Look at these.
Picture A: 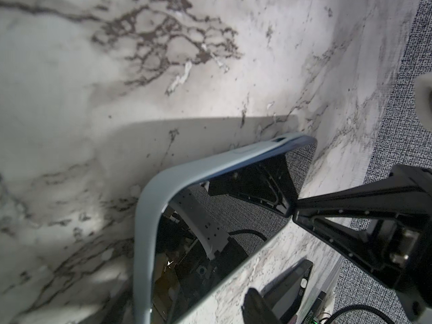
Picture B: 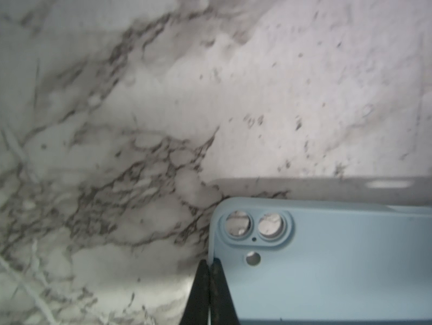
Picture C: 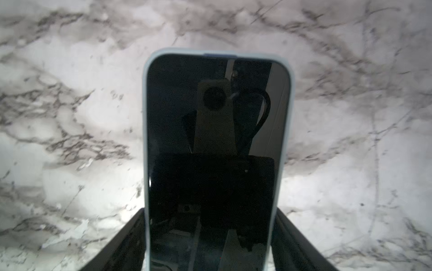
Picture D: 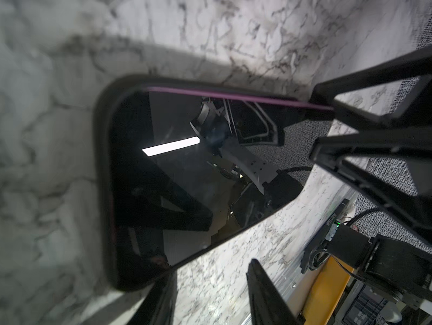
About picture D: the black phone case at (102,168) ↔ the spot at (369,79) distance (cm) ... 15.2
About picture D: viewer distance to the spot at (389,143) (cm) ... 8.2
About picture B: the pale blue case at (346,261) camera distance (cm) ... 10.4
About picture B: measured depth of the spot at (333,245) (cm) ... 10.2
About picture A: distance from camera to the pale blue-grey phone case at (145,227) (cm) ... 7.3
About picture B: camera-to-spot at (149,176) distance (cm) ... 9.1
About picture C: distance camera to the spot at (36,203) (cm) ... 12.5
